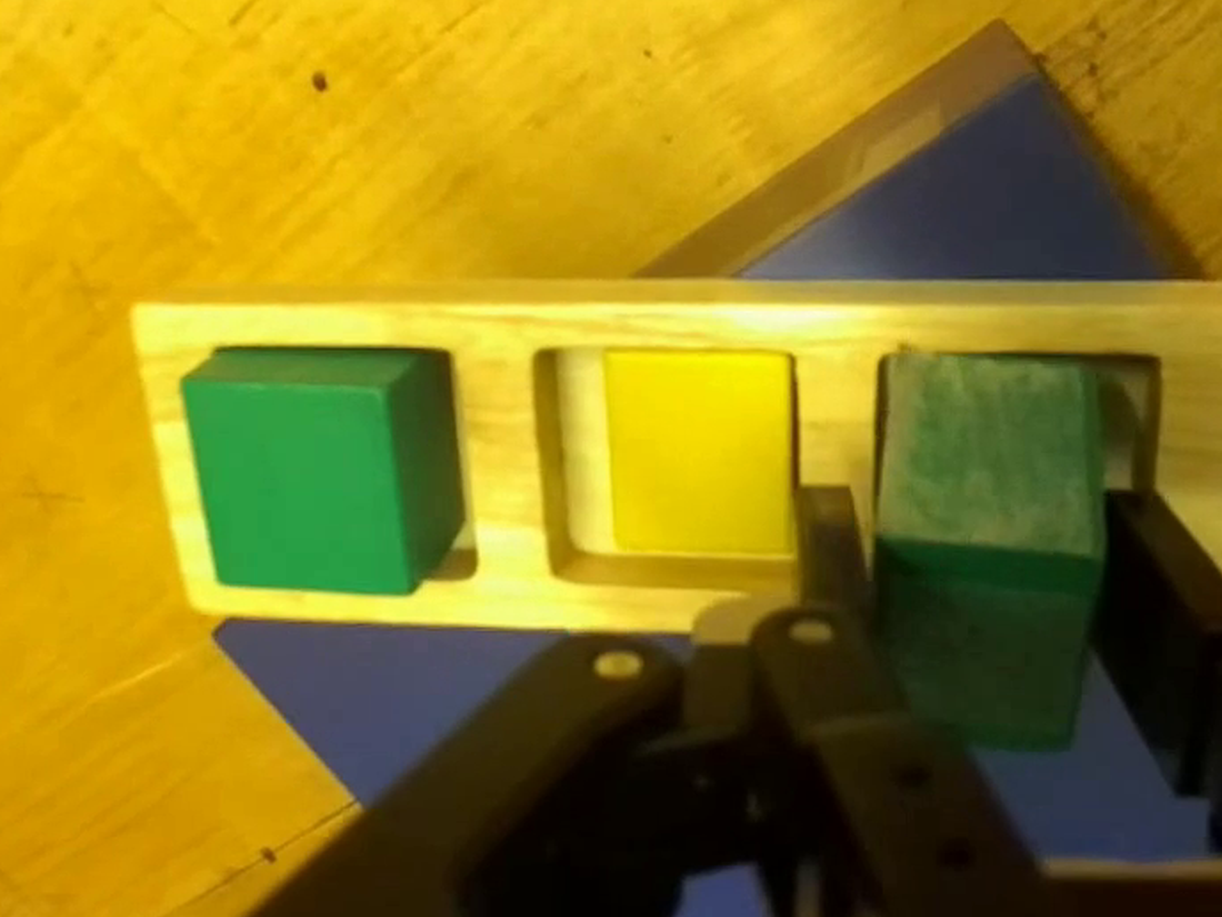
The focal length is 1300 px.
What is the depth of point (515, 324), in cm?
18.4
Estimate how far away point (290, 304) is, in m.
0.19
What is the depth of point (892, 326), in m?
0.18
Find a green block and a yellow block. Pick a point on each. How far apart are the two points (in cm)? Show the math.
Green block: pixel (318, 420), depth ≈ 17.8 cm
Yellow block: pixel (697, 402), depth ≈ 18.4 cm
Difference in the image plane ≈ 5.1 cm
Depth difference = 18.4 − 17.8 = 0.6 cm
Total distance = √(difference in the image plane² + depth difference²) = √(5.1² + 0.6²) = 5.1 cm
